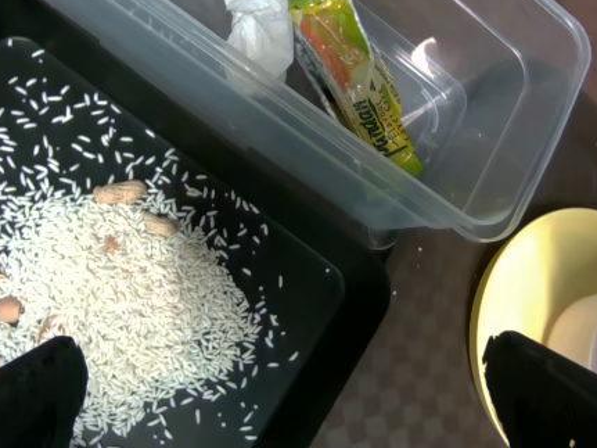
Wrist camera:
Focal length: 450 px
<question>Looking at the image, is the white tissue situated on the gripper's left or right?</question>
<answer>Left</answer>
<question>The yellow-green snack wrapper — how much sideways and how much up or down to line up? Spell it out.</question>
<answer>Right four centimetres; up two centimetres</answer>
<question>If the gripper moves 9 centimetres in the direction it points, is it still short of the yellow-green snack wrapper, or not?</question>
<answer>Yes</answer>
